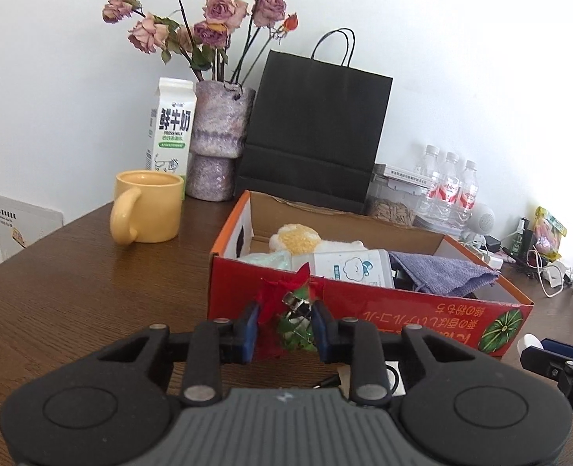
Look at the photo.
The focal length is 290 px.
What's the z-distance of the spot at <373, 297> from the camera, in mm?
206mm.
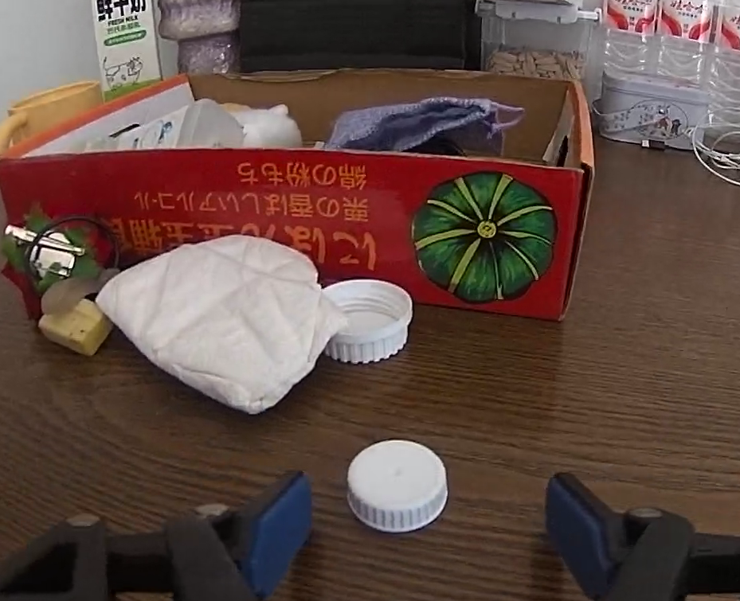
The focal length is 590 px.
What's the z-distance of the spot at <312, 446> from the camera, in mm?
194mm.
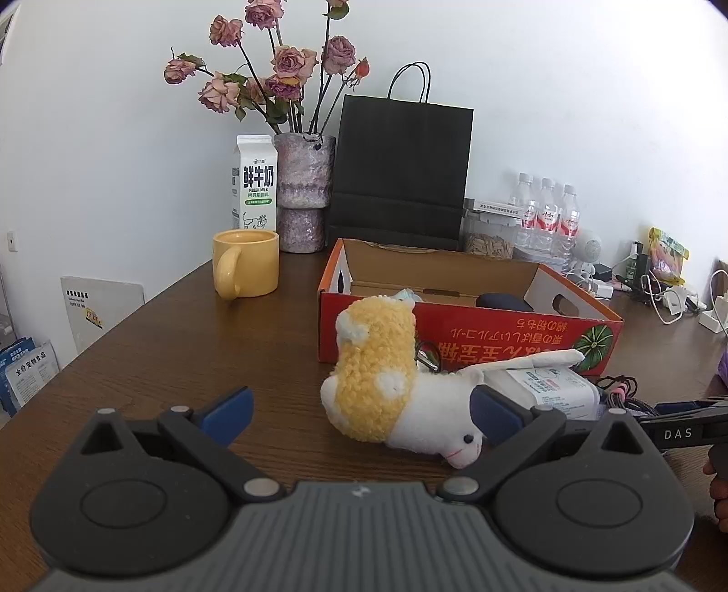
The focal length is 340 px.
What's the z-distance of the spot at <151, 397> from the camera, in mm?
234mm.
